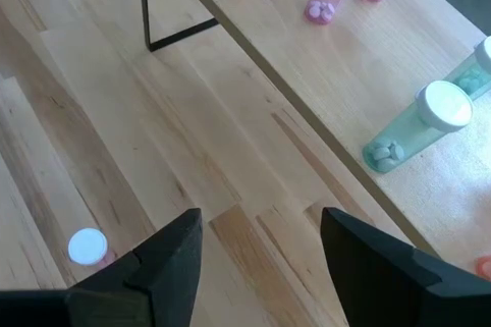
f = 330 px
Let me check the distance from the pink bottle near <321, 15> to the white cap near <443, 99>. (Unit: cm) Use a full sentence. The 3D distance between the pink bottle near <321, 15> and the white cap near <443, 99> comes to 13.5 cm.
